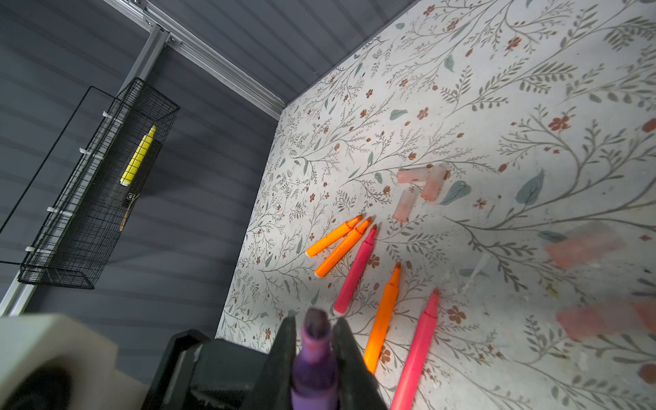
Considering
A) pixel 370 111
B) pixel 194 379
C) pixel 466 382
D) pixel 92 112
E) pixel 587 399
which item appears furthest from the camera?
pixel 92 112

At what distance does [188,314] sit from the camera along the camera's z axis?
596 mm

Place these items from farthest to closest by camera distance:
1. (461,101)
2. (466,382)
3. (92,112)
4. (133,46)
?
(133,46) > (92,112) > (461,101) > (466,382)

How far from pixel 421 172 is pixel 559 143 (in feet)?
0.380

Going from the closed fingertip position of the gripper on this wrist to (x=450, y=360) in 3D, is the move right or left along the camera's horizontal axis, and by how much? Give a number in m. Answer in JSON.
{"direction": "right", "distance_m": 0.120}

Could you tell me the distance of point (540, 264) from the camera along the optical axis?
0.179 m

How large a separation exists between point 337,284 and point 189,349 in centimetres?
23.1

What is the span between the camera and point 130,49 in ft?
1.886

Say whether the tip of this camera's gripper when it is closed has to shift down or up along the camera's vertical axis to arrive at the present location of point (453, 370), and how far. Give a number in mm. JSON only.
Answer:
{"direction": "down", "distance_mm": 87}

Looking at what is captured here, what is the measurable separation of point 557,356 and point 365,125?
343mm

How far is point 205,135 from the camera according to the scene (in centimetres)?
66.7

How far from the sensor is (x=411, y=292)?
0.811 ft

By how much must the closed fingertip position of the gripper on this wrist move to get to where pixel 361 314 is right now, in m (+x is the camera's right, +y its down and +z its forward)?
(0.058, 0.083, 0.192)

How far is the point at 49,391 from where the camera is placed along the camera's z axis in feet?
0.198

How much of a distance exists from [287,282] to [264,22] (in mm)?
570

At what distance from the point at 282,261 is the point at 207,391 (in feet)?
1.188

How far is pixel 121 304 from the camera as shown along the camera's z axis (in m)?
0.521

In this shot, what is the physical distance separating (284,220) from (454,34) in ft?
1.370

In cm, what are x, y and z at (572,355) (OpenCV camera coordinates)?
(17.1, 9.7, 15.3)

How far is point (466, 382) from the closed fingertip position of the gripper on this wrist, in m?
0.181

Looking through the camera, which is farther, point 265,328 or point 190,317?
point 190,317

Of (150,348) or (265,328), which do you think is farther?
(150,348)

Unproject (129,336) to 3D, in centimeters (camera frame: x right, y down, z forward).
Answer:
(-42.6, 29.1, 52.3)

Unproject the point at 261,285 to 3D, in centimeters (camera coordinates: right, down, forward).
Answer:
(-11.7, 17.1, 49.3)

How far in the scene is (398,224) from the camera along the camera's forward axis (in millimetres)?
287

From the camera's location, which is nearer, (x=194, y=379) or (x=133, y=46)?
(x=194, y=379)

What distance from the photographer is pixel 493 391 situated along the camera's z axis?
17.5 centimetres
